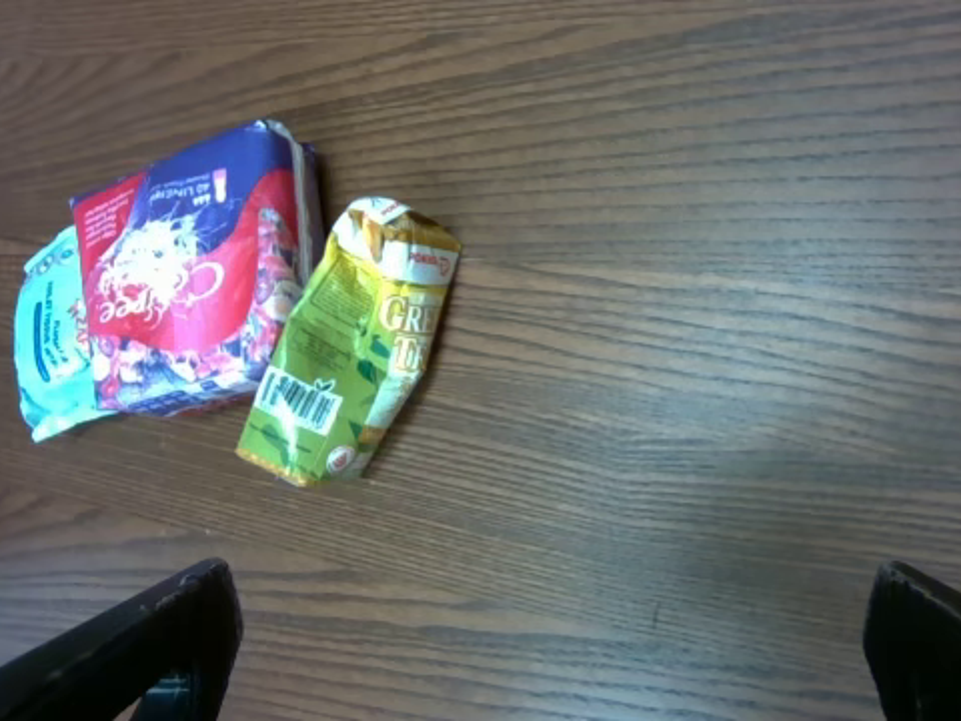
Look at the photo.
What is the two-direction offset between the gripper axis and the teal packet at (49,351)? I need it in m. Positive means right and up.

(-0.281, -0.075)

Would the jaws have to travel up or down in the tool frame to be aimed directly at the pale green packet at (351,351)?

down

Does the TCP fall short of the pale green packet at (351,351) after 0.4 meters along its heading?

No.

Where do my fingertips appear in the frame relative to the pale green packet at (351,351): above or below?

Below.

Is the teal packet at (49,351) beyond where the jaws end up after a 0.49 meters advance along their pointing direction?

No.

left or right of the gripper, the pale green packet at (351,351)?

left

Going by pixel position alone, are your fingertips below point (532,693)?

No.

